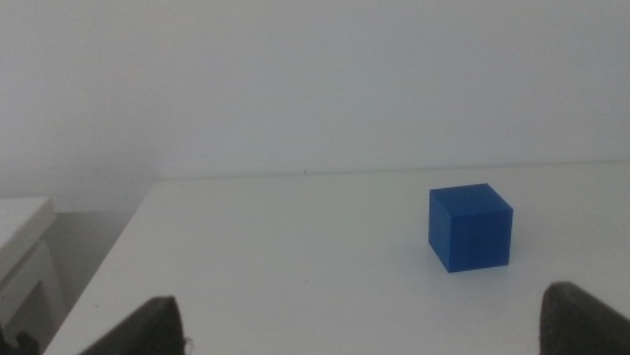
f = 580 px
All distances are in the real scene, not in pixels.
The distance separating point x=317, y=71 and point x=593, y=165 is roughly 31.8 cm.
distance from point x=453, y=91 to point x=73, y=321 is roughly 41.2 cm
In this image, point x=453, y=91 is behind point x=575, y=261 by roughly 14.3 cm.
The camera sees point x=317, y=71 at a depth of 60.4 cm.
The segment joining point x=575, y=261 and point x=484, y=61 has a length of 23.0 cm.
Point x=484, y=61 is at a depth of 59.4 cm.
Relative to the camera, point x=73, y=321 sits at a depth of 43.8 cm.
